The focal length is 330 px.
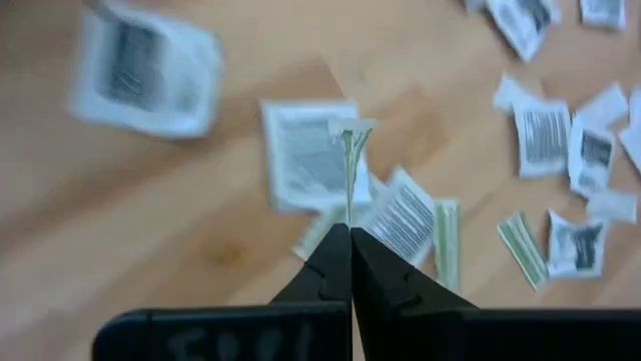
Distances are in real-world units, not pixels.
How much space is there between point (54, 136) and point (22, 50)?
0.037m

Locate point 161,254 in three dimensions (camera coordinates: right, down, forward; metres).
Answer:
(-0.076, 0.033, 0.151)

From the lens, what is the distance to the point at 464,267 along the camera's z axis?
0.206 metres

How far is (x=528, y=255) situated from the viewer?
22.3cm

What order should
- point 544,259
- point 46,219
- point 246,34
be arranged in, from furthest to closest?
1. point 544,259
2. point 246,34
3. point 46,219

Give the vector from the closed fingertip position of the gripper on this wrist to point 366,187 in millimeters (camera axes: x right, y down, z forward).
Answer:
(14, -17, 73)

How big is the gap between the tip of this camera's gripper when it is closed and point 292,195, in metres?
0.067

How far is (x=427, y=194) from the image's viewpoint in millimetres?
198

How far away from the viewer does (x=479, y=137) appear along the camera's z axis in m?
0.211

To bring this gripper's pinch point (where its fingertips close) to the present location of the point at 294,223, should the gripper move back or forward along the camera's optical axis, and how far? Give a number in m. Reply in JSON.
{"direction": "forward", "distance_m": 0.061}

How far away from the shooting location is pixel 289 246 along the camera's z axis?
170 mm

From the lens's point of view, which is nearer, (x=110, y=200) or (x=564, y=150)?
(x=110, y=200)

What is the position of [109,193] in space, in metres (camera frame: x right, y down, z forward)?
(-0.096, 0.004, 0.145)

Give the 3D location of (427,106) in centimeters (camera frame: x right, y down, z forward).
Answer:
(6.4, -4.7, 19.9)

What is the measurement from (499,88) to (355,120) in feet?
0.362

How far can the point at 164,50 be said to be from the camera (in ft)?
0.498

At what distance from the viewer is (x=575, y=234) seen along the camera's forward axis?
236 mm

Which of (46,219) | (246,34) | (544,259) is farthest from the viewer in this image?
(544,259)

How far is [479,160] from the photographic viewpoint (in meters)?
0.211

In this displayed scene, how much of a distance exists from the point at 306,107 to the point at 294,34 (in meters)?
0.040

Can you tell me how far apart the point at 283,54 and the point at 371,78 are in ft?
0.169

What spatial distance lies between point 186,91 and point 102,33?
4.2 centimetres

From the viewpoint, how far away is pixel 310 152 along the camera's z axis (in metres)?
0.173

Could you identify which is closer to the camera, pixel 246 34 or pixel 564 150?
pixel 246 34

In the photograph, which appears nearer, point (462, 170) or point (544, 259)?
point (462, 170)

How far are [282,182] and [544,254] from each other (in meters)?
0.194

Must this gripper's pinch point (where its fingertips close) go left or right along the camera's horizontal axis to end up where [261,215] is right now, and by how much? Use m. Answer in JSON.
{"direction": "left", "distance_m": 0.041}
